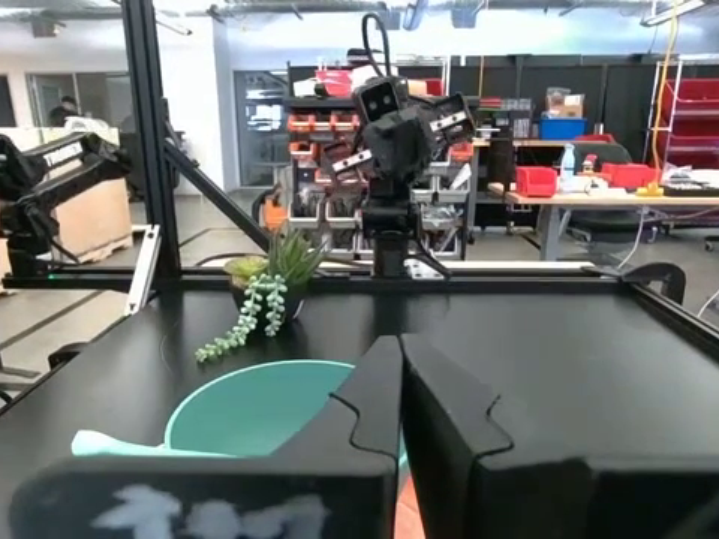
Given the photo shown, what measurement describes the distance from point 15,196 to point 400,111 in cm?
61.1

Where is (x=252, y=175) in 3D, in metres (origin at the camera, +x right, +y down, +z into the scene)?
(-1.111, -0.969, 5.006)

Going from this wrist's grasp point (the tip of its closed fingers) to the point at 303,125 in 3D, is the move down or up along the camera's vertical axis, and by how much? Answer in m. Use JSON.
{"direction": "up", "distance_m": 0.769}

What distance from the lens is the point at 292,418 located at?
0.352 metres

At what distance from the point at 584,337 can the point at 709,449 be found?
21.6 centimetres

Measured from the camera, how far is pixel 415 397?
0.273 ft

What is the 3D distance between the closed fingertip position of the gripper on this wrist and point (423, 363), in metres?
0.022

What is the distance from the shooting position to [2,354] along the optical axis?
95.82 inches

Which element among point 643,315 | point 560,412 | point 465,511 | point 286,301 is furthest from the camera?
point 643,315

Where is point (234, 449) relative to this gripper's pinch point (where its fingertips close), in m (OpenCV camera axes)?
(-0.095, 0.105, 0.222)

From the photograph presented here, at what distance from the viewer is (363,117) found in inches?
23.31

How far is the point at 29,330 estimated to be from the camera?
2.735 m

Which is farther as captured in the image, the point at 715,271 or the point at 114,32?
the point at 114,32

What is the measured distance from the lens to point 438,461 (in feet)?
0.242

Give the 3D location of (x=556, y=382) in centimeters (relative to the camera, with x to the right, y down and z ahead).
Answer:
(20.0, 11.5, 49.7)

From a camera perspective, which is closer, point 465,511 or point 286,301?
point 465,511

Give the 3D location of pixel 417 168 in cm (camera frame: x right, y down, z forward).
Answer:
(6.9, -12.1, 58.5)

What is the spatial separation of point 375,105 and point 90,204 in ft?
11.969

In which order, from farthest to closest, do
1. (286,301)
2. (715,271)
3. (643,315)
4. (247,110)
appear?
(247,110) > (715,271) > (643,315) > (286,301)

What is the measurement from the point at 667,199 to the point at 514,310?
2144 mm

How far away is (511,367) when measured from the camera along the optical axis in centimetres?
52.8

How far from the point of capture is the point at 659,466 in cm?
3.5

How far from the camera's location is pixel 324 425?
2.53 inches

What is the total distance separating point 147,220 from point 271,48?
467.5 cm

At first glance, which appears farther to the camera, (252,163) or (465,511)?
(252,163)

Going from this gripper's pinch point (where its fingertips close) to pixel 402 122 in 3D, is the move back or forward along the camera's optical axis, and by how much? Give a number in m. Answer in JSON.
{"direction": "forward", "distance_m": 0.411}

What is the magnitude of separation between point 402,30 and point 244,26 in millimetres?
1575
